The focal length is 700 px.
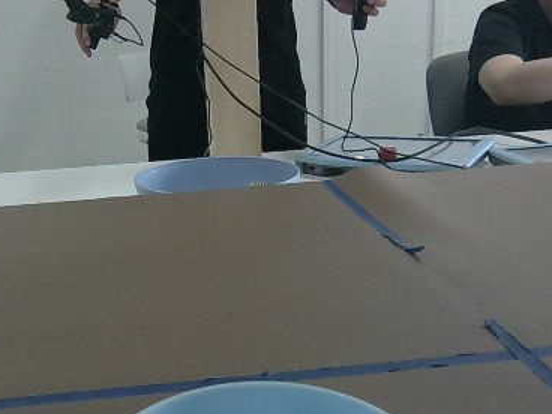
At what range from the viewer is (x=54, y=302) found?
456mm

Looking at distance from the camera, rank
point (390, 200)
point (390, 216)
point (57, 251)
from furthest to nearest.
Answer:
point (390, 200) > point (390, 216) > point (57, 251)

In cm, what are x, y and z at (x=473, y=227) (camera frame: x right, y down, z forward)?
(15.8, 1.7, 58.7)

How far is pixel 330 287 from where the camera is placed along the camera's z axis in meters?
0.47

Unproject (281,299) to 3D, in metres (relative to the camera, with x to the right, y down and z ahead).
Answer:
(0.003, 0.060, 0.453)

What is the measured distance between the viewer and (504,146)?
1.26 m

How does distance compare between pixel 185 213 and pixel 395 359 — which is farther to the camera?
pixel 185 213

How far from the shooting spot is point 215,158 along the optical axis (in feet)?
3.02

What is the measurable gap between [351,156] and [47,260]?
74.5 cm

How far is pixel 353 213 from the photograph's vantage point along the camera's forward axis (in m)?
0.63

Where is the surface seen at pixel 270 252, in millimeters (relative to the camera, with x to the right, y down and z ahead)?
(-4, 35, 539)

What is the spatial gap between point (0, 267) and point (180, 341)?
0.665 feet

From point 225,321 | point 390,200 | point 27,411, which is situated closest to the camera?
point 27,411

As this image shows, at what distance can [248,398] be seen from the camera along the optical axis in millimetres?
218

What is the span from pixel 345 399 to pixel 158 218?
446 mm

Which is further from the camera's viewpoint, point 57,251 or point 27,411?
point 57,251

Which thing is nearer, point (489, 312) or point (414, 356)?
point (414, 356)

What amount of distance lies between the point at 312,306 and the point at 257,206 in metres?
0.23

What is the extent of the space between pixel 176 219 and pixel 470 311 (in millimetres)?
293

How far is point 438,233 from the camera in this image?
0.58 meters

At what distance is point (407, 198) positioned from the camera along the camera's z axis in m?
0.68

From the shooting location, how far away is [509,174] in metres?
0.75

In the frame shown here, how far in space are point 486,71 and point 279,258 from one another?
1147mm
